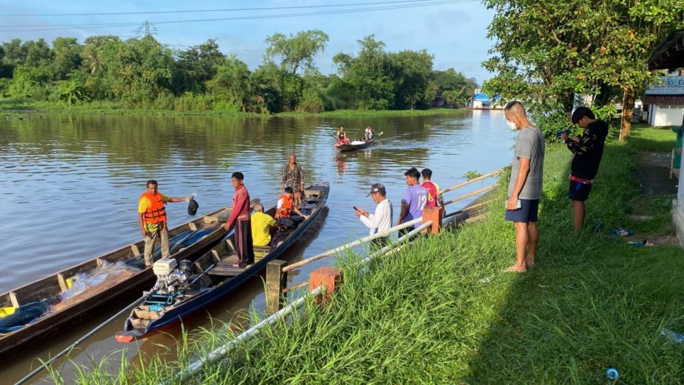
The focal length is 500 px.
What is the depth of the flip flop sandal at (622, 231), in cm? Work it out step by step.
Edges: (611, 231), (633, 233)
Physical size ≈ 33.7 cm
Size in pixels = √((633 − 611)² + (233 − 231)²) = 22 px
Distance = focal length × physical size / size in pixels = 500 × 33.7 / 22 = 765.9 cm
